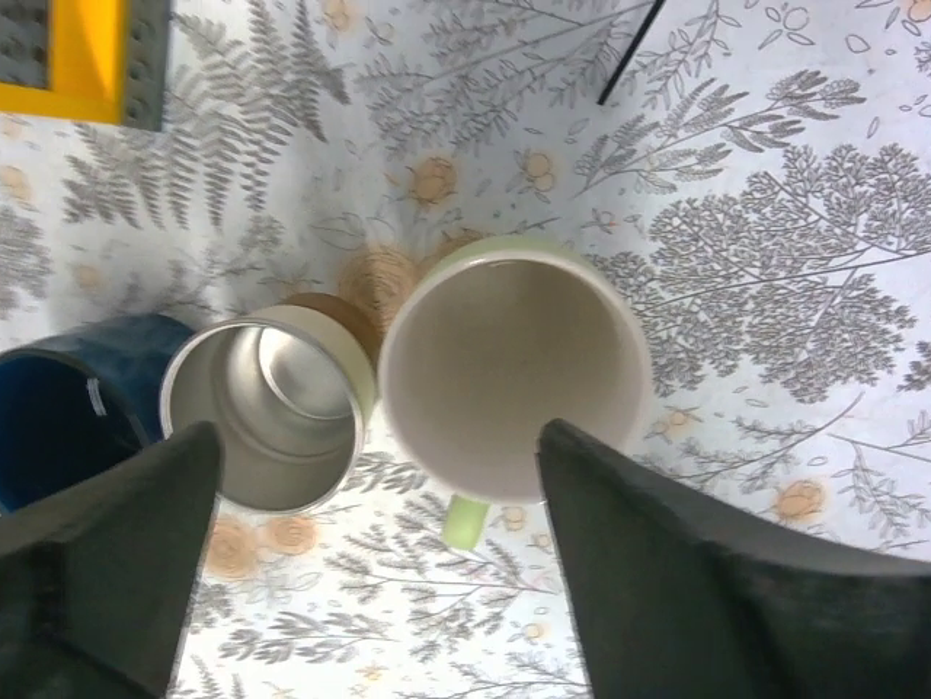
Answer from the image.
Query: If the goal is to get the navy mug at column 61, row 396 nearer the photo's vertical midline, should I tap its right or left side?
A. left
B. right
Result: A
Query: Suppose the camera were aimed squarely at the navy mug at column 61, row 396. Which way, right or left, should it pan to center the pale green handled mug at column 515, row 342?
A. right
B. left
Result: A
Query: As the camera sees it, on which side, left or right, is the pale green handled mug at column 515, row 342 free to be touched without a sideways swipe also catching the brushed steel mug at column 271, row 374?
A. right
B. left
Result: A
